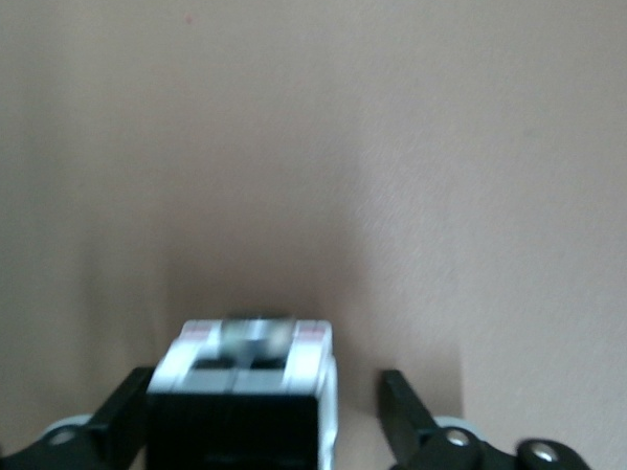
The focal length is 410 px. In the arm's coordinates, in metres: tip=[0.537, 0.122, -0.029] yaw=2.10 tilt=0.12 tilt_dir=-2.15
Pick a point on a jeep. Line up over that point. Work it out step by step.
Jeep: pixel (254, 371)
Where the gripper would land: (269, 376)
Offset right in the picture ≈ 0.002 m
Offset up in the picture ≈ 0.019 m
Picture right, in the arm's axes = (cos(yaw), sin(yaw)) = (cos(2.10), sin(2.10)) = (-0.505, 0.863)
Picture up, in the arm's axes = (-sin(yaw), cos(yaw)) = (-0.863, -0.505)
Move = offset right * picture right + offset up * picture up = 0.002 * (-0.505, 0.863) + 0.019 * (-0.863, -0.505) = (-0.017, -0.008) m
Goal = tip + move = (0.537, 0.122) + (-0.017, -0.008) = (0.520, 0.114) m
Distance to move = sqrt((-0.017)^2 + (-0.008)^2) = 0.019 m
Lined up to begin with (within 0.02 m)? 0.019 < 0.02, so yes
